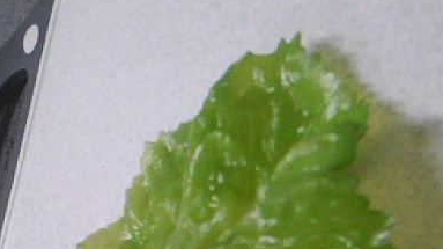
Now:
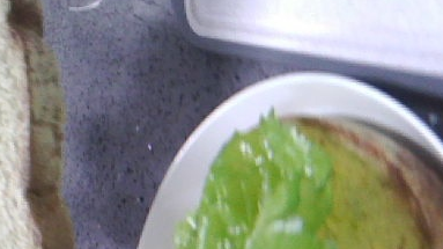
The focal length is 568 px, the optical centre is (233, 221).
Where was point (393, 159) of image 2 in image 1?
out of view
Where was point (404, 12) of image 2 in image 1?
out of view
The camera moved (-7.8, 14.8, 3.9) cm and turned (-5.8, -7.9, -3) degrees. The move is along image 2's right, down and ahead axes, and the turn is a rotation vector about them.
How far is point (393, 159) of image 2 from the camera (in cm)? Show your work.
Match in image 1: out of view, so can't triangulate
Estimated depth ~ 14.9 cm
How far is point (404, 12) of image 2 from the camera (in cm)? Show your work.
Match in image 1: out of view, so can't triangulate
Estimated depth ~ 17.1 cm
